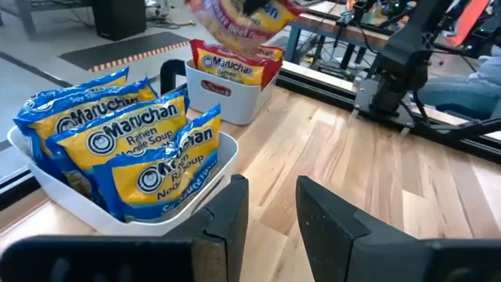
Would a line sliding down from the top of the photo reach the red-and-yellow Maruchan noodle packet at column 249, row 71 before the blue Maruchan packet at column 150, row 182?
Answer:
yes
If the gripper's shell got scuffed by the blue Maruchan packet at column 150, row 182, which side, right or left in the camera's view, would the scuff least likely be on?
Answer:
right
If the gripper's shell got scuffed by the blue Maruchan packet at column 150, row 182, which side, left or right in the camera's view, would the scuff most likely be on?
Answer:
left
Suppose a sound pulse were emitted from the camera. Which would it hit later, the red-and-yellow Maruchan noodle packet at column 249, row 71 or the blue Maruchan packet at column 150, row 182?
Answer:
the red-and-yellow Maruchan noodle packet
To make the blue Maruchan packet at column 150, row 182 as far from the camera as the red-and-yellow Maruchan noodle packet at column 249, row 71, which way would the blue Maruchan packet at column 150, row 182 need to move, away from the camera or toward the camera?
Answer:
away from the camera
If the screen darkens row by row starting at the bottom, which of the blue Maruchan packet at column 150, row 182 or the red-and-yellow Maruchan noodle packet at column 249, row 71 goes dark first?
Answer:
the blue Maruchan packet
